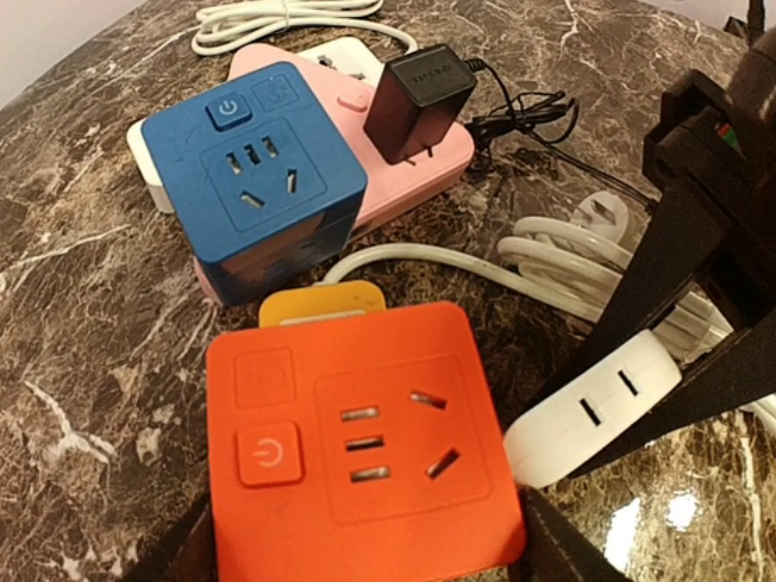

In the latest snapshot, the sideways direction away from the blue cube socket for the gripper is right.
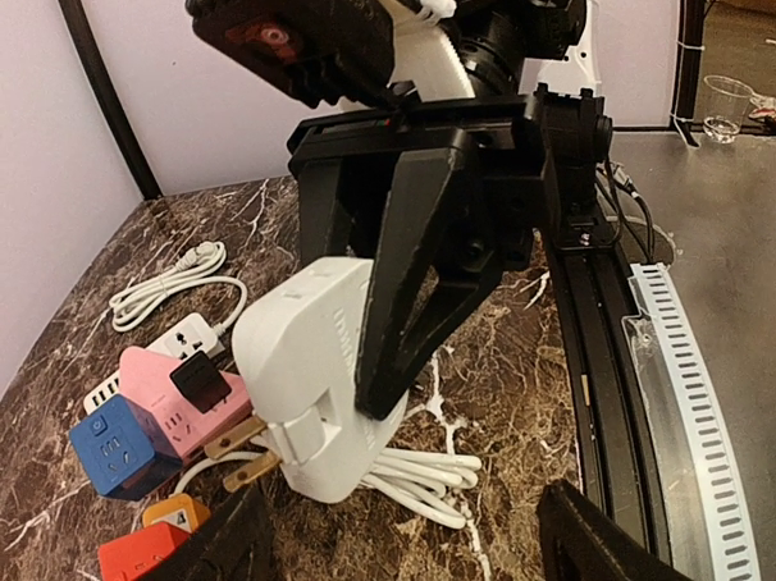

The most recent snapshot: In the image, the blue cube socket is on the left.
